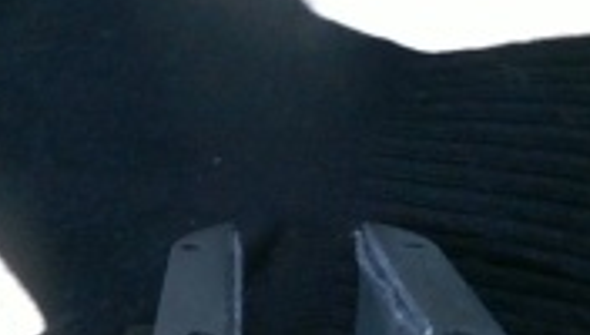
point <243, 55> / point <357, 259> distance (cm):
6
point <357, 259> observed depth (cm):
10
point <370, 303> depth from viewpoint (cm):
9
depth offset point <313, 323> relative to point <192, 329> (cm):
3
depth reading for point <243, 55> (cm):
14
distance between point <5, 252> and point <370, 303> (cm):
9
